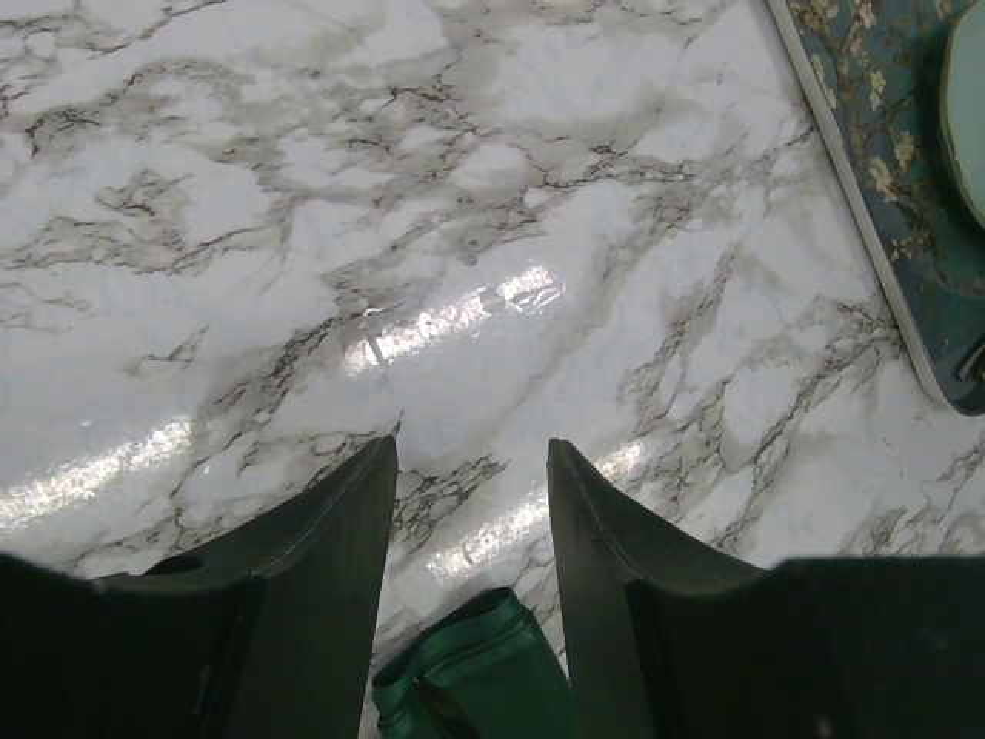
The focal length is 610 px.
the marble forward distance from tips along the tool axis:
16.4 centimetres
